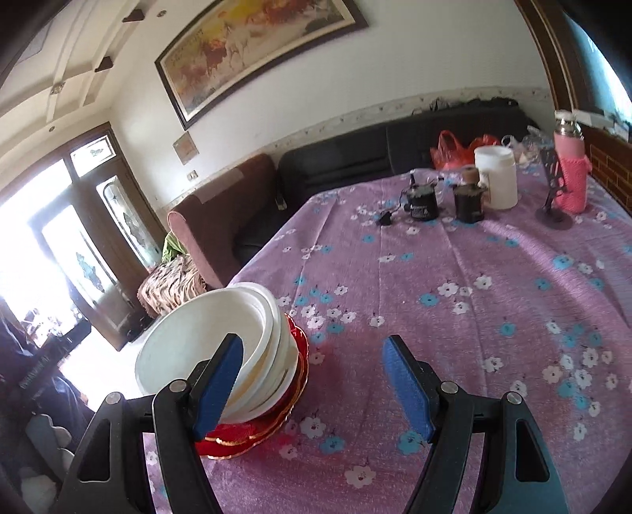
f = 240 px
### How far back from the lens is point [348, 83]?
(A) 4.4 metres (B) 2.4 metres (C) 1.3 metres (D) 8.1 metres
(C) 1.3 metres

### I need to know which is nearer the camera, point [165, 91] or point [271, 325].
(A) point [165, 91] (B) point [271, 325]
(B) point [271, 325]

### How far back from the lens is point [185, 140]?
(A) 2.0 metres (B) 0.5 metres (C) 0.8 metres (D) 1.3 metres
(A) 2.0 metres

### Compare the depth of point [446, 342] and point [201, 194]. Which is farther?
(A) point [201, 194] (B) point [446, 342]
(A) point [201, 194]

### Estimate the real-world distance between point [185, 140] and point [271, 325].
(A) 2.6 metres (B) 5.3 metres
(A) 2.6 metres

